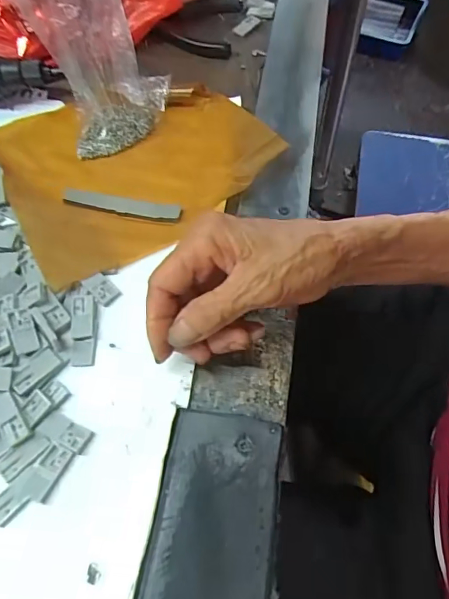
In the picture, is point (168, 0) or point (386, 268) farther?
point (168, 0)

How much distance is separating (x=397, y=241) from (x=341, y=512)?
213 mm

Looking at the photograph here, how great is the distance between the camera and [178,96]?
0.394 meters

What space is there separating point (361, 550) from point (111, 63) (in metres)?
0.414

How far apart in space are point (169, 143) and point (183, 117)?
0.033m

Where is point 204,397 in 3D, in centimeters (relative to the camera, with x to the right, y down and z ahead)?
(-1.2, 5.7, 27.3)

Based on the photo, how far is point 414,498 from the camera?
340mm

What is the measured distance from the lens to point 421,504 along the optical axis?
1.101 feet

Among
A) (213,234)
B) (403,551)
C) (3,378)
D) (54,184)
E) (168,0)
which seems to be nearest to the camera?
(213,234)

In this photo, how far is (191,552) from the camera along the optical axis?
0.736ft

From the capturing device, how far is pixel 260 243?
9.22 inches

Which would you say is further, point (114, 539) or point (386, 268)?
point (386, 268)

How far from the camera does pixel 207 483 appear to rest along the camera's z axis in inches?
9.35

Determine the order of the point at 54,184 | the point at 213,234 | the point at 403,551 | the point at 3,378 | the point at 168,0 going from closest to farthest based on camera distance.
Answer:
the point at 213,234 < the point at 3,378 < the point at 403,551 < the point at 54,184 < the point at 168,0

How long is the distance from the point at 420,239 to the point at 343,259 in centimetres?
6.0

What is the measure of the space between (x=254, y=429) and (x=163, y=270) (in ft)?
0.323

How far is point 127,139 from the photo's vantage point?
38.3 cm

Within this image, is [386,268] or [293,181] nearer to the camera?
[386,268]

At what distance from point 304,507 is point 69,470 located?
187 millimetres

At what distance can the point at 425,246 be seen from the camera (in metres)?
0.273

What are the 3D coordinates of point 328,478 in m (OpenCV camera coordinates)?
(0.081, 0.138, 0.360)

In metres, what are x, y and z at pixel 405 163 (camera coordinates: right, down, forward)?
(0.462, -0.347, 1.137)

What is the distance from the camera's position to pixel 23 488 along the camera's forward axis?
25.0 centimetres
